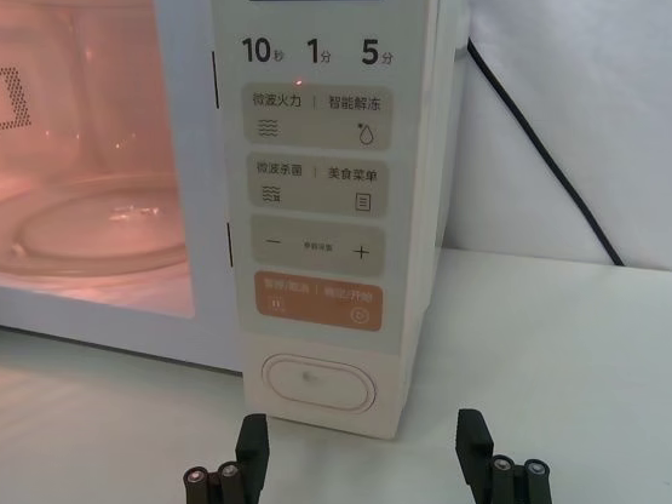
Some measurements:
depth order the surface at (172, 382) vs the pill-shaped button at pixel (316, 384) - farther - The surface at (172, 382)
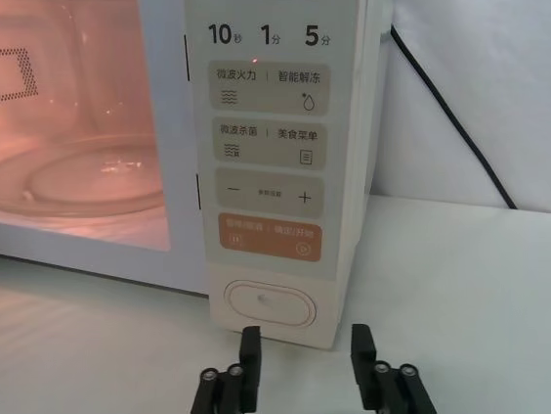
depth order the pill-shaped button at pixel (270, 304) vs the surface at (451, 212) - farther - The surface at (451, 212)
